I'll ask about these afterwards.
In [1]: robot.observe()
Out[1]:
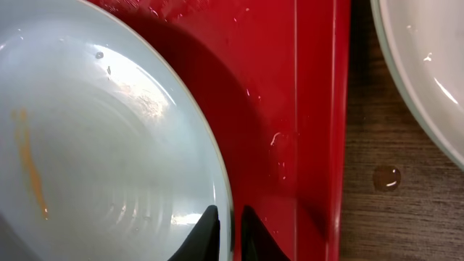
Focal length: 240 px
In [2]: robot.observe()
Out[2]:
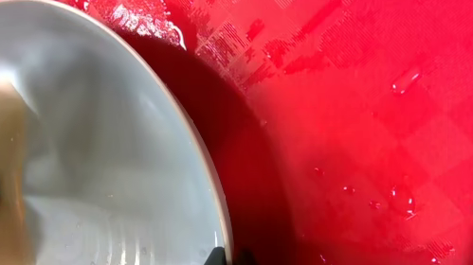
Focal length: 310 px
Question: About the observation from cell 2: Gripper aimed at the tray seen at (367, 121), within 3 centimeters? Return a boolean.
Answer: false

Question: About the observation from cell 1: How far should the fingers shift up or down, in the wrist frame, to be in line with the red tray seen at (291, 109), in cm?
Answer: up 3.9 centimeters

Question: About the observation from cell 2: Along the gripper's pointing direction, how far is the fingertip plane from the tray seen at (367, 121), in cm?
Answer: 0.8 centimeters

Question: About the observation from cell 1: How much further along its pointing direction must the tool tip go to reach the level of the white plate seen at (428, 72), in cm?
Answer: 0.8 centimeters

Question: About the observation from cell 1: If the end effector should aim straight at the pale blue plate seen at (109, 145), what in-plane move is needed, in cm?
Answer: left 5.9 centimeters, then up 1.7 centimeters

